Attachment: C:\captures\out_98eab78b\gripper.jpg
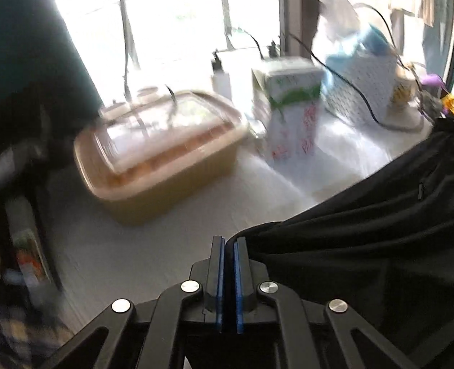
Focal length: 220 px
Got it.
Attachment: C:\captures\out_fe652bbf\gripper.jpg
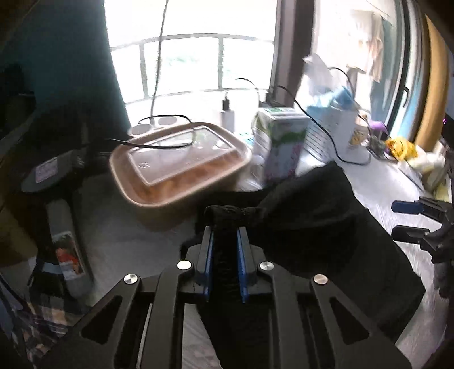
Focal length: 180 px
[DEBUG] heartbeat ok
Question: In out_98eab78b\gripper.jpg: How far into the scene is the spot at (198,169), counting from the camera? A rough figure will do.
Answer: ~19 cm

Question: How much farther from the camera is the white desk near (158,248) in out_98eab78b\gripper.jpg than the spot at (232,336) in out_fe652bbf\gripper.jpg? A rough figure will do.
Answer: 7 cm

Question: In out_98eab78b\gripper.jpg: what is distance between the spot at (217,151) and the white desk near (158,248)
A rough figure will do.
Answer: ~10 cm

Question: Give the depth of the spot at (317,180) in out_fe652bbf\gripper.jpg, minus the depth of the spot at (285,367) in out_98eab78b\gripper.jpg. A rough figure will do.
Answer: 18 cm

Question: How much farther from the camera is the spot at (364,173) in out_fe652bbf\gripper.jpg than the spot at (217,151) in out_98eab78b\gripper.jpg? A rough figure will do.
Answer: 11 cm

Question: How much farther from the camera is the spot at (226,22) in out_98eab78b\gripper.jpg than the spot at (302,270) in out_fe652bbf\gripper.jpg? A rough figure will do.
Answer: 130 cm

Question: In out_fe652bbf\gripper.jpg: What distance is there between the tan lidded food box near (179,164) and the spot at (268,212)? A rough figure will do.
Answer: ~10 cm

